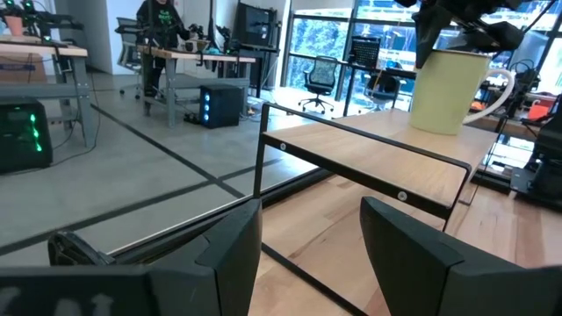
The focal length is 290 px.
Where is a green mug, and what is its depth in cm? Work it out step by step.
Position in the image: (453, 73)
Edges: (456, 133), (469, 53)
Apparent size = √((469 − 456)² + (133 − 53)²) = 81 px
True size ≈ 12.0 cm
Distance = focal length × true size / apparent size = 290 × 12.0 / 81 = 43.0 cm
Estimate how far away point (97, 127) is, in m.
3.207
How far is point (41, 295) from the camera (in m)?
0.036
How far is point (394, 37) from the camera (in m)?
4.281
